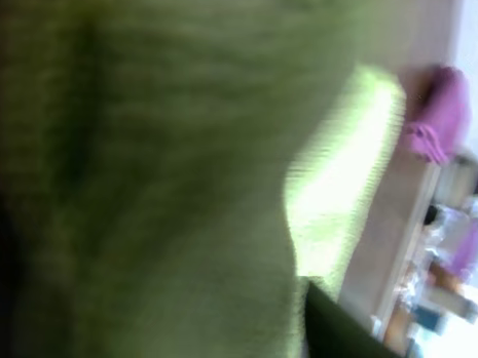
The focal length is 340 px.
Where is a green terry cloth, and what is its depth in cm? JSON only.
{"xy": [174, 126], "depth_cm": 7.0}
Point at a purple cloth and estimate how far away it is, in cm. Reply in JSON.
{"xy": [432, 137], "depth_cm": 43.2}
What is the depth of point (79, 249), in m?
0.067
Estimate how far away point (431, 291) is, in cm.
157.9
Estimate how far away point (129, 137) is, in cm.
6.9
